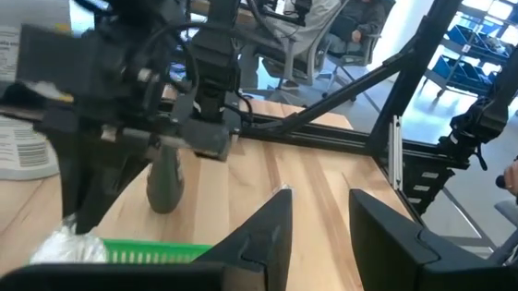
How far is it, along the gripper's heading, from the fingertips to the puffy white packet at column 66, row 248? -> Still 7.2 cm.
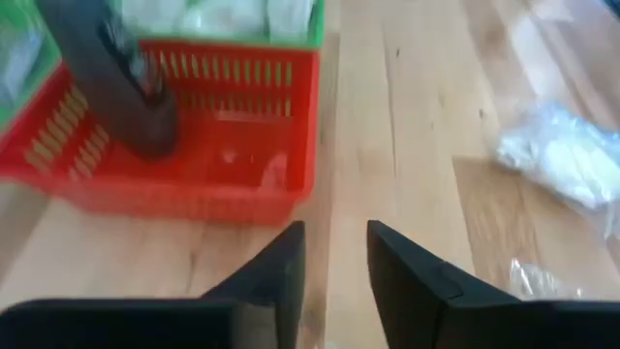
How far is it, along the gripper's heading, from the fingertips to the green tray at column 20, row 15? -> Still 19.5 cm.
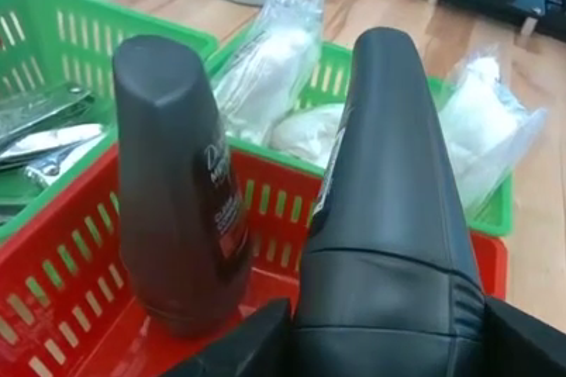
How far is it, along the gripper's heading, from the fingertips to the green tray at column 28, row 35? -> Still 16.9 cm.
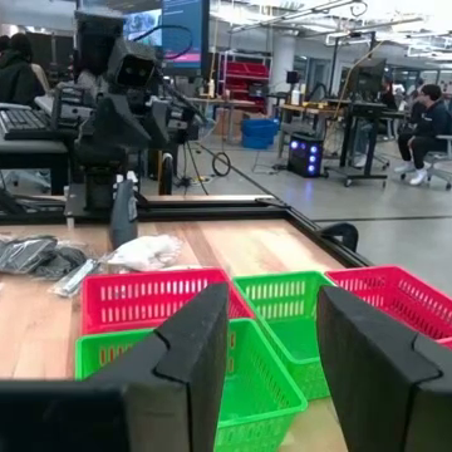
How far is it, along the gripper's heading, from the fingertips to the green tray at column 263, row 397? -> Still 17.4 cm.
